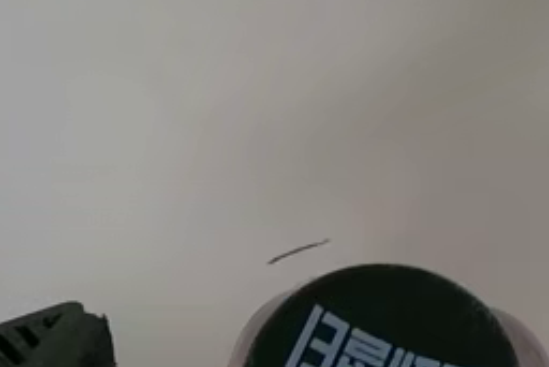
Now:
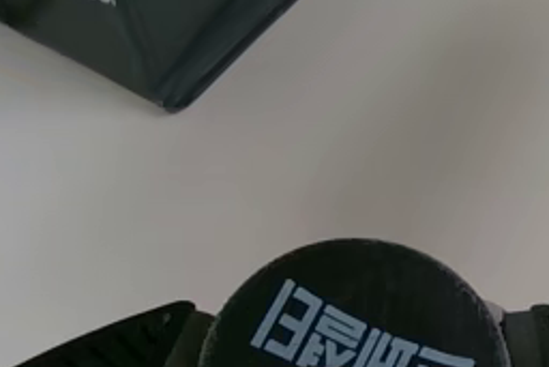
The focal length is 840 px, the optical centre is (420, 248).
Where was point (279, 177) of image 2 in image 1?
out of view
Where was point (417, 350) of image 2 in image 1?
moved
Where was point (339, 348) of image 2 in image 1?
moved
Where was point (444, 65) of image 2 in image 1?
out of view
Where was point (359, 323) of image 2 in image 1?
moved
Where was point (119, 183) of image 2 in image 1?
out of view
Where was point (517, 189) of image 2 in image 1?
out of view
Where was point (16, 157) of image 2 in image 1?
out of view
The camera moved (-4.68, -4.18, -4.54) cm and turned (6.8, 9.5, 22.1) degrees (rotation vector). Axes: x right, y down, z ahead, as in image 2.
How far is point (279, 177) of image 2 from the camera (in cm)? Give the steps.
Match in image 1: out of view, so can't triangulate
Depth ≈ 40.9 cm
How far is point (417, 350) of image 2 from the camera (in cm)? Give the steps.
Match in image 1: it moved, so can't triangulate
Depth ≈ 10.6 cm
